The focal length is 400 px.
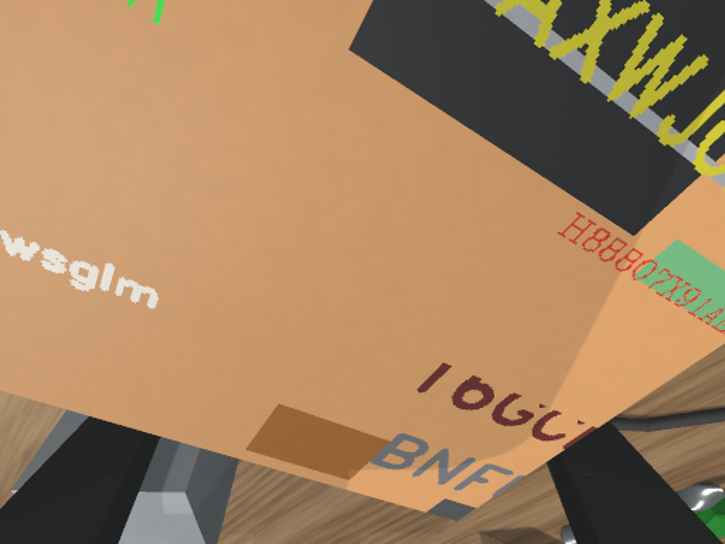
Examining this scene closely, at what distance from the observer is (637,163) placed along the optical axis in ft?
0.055

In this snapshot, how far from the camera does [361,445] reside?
2.8 cm

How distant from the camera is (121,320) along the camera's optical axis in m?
0.021

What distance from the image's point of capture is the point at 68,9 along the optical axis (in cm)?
1.3

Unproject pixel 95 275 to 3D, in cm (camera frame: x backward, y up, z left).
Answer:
(-2.0, 0.0, 1.3)

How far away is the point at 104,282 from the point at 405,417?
0.019 m

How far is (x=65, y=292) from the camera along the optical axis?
0.020 m

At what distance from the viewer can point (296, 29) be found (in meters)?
0.014

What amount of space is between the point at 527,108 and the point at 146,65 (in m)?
0.014

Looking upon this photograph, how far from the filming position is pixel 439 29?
1.4 cm

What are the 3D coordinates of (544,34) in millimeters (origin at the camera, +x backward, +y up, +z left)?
(-14, 8, -6)

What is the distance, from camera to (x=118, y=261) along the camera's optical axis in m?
0.019

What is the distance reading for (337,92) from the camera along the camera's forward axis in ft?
0.049

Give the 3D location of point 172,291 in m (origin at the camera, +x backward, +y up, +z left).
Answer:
(-0.020, -0.001, 0.010)
